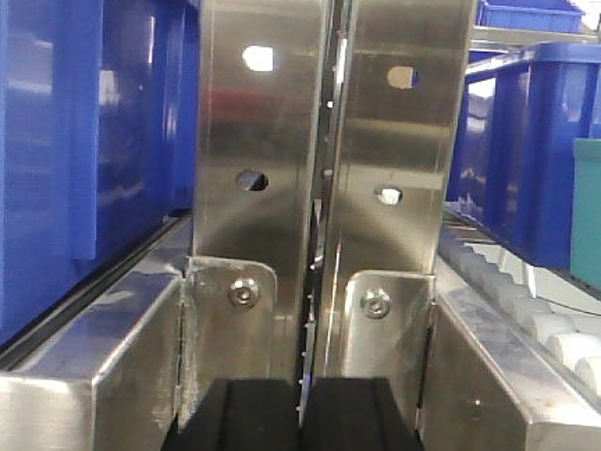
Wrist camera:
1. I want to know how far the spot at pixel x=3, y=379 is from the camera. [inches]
6.5in.
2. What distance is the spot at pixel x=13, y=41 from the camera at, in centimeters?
22.9cm.
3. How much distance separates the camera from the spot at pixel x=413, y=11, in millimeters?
264mm.
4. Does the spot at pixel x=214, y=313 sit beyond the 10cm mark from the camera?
Yes.
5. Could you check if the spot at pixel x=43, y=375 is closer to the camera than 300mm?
Yes.
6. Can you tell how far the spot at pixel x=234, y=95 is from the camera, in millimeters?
270mm.
